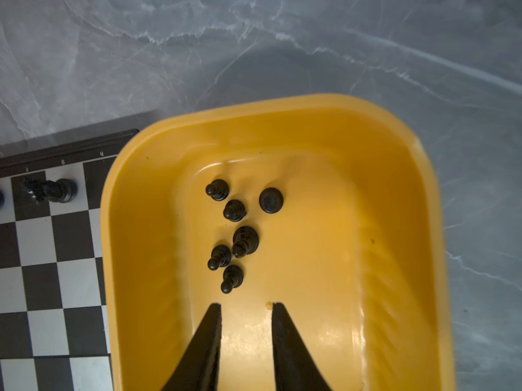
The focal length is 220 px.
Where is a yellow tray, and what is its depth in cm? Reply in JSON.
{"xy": [347, 258], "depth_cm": 15.7}
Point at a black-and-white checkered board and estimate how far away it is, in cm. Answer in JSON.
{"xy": [25, 338], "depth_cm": 18.4}
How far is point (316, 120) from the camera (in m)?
0.112
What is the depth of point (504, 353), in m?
0.146
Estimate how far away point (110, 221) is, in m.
0.118
